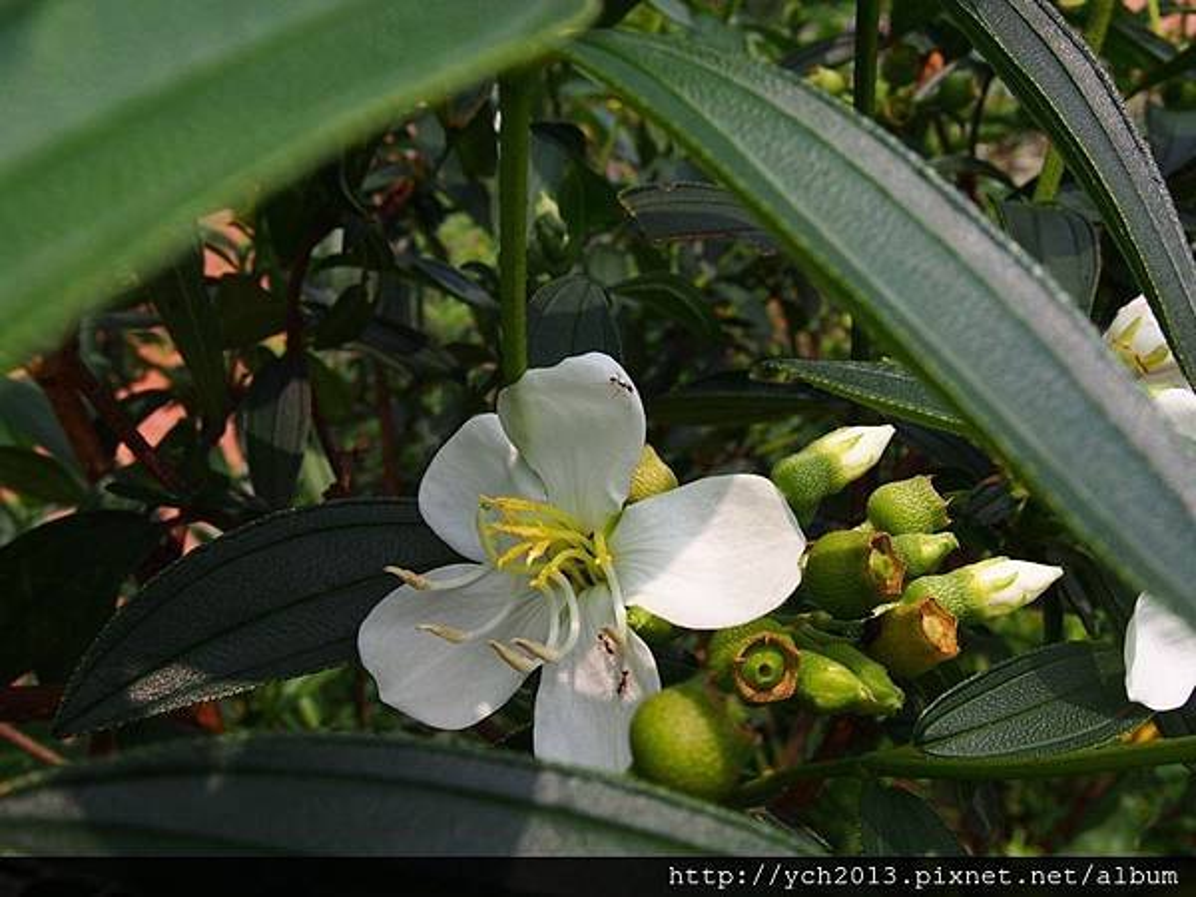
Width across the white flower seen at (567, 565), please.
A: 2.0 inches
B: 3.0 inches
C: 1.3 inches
A
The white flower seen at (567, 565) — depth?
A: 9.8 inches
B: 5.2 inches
A
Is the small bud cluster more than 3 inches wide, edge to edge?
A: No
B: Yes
A
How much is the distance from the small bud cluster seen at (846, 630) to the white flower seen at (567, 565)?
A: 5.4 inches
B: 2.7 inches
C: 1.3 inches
C
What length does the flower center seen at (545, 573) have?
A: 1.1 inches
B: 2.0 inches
A
